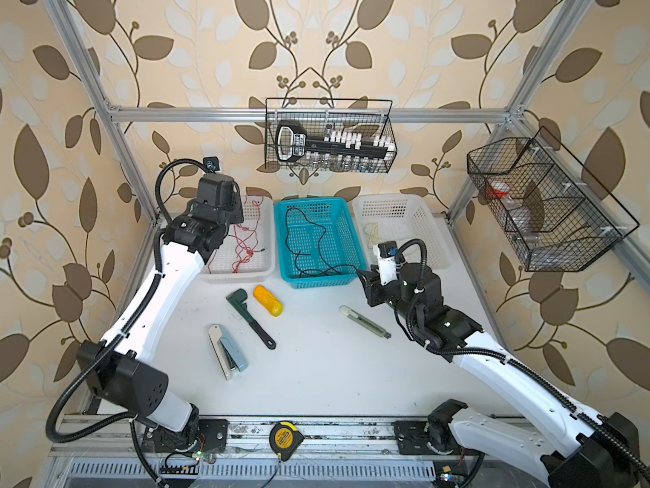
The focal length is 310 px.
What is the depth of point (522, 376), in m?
0.467
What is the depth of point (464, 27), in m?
0.771
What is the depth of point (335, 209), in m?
1.137
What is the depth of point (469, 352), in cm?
50.7
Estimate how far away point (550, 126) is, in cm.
79.2
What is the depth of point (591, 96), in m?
0.703
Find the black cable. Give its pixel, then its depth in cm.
(344, 265), 106.4 cm
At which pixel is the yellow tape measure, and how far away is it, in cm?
(284, 438), 72.0 cm
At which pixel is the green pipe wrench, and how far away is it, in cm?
(271, 344), 89.8 cm
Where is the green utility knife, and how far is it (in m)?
(344, 309), 0.964 m
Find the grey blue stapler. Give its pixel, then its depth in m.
(231, 355), 0.854 m
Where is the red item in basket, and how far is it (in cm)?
(495, 192), 82.0 cm
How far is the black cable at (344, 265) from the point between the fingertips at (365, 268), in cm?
28.4
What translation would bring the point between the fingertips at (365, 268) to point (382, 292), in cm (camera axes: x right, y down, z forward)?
1.0, 4.4, -10.6
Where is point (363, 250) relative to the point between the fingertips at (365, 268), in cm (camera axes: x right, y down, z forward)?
4.9, -4.2, 21.5
